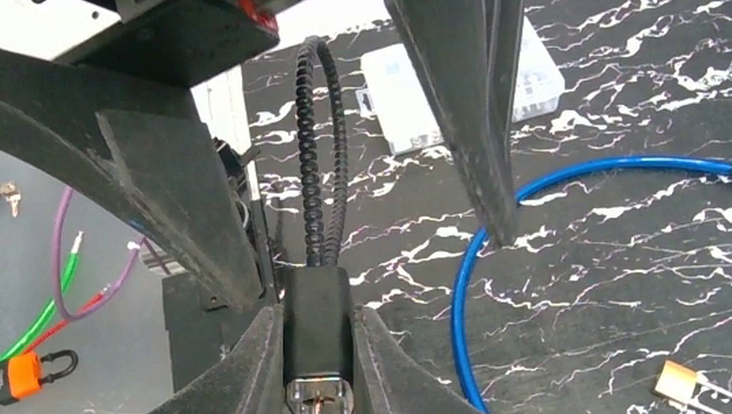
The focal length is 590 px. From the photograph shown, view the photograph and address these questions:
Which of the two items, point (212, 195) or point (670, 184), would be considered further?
point (670, 184)

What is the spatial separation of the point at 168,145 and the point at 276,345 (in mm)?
82

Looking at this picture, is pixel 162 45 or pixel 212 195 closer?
pixel 162 45

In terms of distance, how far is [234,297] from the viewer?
0.182m

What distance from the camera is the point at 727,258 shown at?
563 millimetres

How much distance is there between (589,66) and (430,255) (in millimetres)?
311

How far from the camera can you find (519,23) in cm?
16.5

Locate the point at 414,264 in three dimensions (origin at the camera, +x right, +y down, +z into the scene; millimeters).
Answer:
(48, 60, 604)

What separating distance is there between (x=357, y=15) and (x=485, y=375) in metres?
0.527

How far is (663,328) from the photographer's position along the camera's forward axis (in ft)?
1.750

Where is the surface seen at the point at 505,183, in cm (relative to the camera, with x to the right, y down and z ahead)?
(3.4, -0.6, 15.0)

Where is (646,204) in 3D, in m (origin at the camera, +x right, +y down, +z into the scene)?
(0.278, -0.001, 0.605)

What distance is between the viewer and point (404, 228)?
63.1cm

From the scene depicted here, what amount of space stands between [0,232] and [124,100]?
2.202 ft

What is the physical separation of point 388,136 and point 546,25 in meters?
0.269

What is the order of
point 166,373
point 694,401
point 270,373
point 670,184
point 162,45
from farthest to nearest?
point 670,184
point 166,373
point 694,401
point 162,45
point 270,373

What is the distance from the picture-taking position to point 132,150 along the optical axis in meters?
0.160

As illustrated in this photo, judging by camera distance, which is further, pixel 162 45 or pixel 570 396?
pixel 570 396

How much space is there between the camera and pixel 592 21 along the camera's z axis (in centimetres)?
75.9

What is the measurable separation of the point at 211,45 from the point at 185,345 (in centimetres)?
47.6

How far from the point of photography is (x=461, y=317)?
1.840ft

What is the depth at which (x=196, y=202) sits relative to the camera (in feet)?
0.588

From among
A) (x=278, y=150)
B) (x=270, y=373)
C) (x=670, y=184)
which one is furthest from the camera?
(x=278, y=150)
